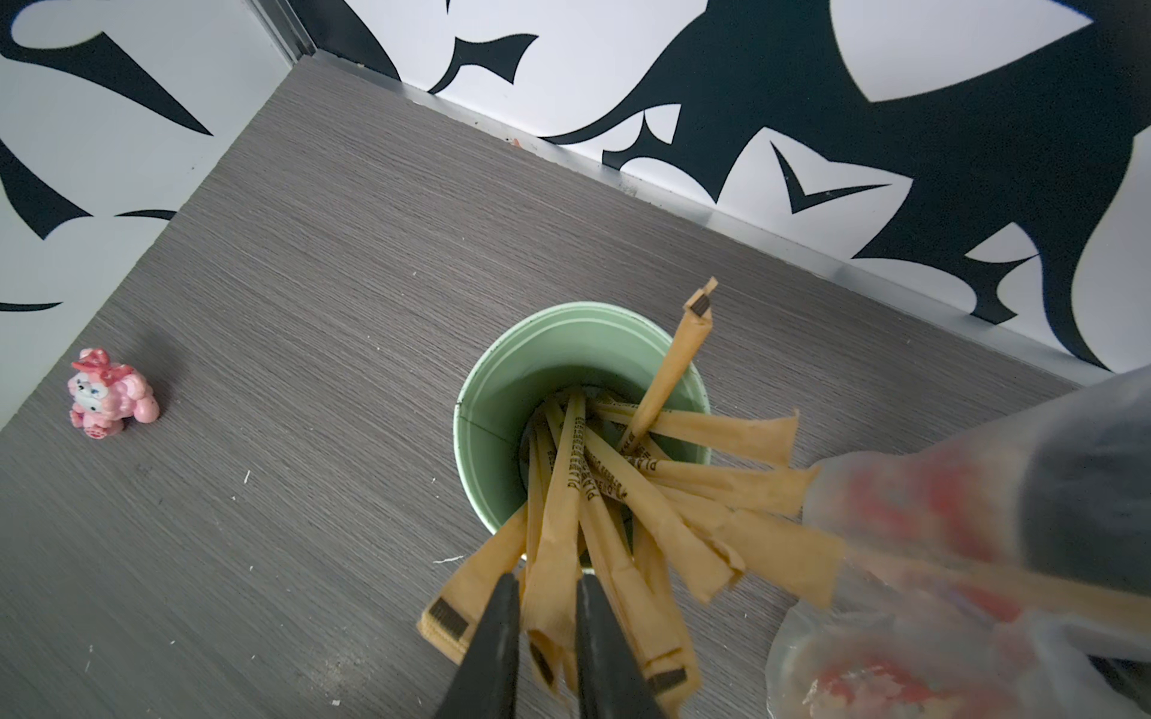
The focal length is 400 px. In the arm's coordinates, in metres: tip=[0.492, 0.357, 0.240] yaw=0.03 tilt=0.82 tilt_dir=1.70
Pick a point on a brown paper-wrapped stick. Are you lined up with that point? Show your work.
Brown paper-wrapped stick: pixel (449, 620)
Spot straight below the gripper: (558, 590)
Offset right in the picture: about -0.030 m
Offset up in the picture: about -0.008 m
Picture right, in the arm's axes = (cos(yaw), sin(yaw)) = (cos(0.03), sin(0.03)) = (1.000, 0.030)
Picture up, in the arm's axes = (-sin(yaw), cos(yaw)) = (-0.030, 1.000)
Move = offset right * picture right + offset up * picture up = -0.030 * (1.000, 0.030) + (-0.008) * (-0.030, 1.000) = (-0.030, -0.009) m
New position = tip + move = (0.492, 0.357) + (-0.030, -0.009) = (0.462, 0.348) m
Distance to move = sqrt((-0.030)^2 + (-0.009)^2) = 0.031 m
Lined up (within 0.02 m)? 0.031 >= 0.02, so no
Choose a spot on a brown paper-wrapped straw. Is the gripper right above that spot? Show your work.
Brown paper-wrapped straw: pixel (705, 573)
Spot straight below the gripper: (558, 590)
Offset right in the picture: about 0.035 m
Offset up in the picture: about 0.004 m
Picture right, in the arm's axes = (cos(yaw), sin(yaw)) = (cos(0.03), sin(0.03)) = (1.000, 0.030)
Picture up, in the arm's axes = (-sin(yaw), cos(yaw)) = (-0.030, 1.000)
Move = offset right * picture right + offset up * picture up = 0.035 * (1.000, 0.030) + 0.004 * (-0.030, 1.000) = (0.035, 0.005) m
New position = tip + move = (0.492, 0.357) + (0.035, 0.005) = (0.527, 0.362) m
Distance to move = sqrt(0.035^2 + 0.005^2) = 0.035 m
Lined up (within 0.02 m)? 0.035 >= 0.02, so no
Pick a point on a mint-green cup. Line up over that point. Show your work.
Mint-green cup: pixel (581, 343)
Spot straight below the gripper: (558, 590)
Offset right in the picture: about 0.004 m
Offset up in the picture: about 0.095 m
Picture right, in the arm's axes = (cos(yaw), sin(yaw)) = (cos(0.03), sin(0.03)) = (1.000, 0.030)
Picture up, in the arm's axes = (-sin(yaw), cos(yaw)) = (-0.030, 1.000)
Move = offset right * picture right + offset up * picture up = 0.004 * (1.000, 0.030) + 0.095 * (-0.030, 1.000) = (0.001, 0.095) m
New position = tip + move = (0.492, 0.357) + (0.001, 0.095) = (0.493, 0.452) m
Distance to move = sqrt(0.001^2 + 0.095^2) = 0.095 m
Lined up before the move (within 0.02 m)? 0.095 >= 0.02, so no
